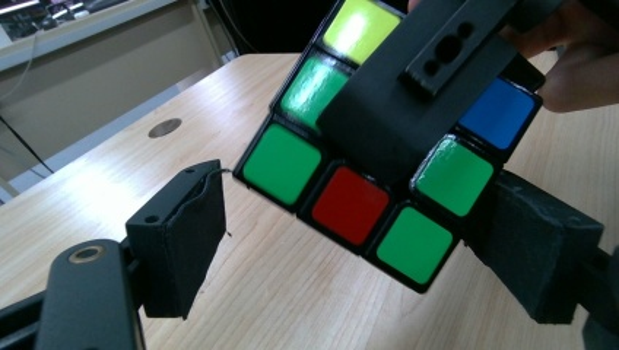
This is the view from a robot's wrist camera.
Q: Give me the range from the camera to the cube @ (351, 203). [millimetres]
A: 88 mm
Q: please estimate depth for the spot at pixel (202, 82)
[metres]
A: 0.547 m
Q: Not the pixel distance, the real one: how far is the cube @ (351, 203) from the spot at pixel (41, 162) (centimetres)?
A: 161.3 cm
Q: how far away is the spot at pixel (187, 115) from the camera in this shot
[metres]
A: 0.455 m
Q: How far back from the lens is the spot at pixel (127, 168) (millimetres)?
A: 379 mm
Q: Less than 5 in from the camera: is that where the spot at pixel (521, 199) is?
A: yes
